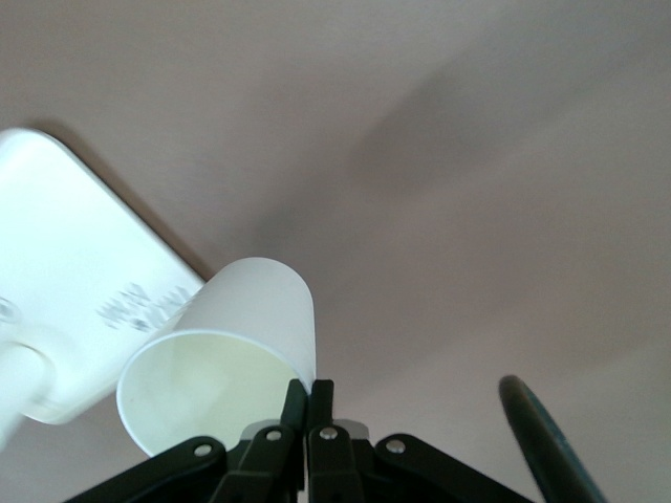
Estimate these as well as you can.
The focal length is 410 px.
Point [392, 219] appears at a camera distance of 32 cm.
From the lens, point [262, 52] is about 28 cm away.
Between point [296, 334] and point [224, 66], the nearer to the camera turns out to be point [296, 334].
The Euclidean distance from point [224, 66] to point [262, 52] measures 3 cm.
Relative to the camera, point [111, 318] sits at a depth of 40 cm.
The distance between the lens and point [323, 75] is 28 cm.
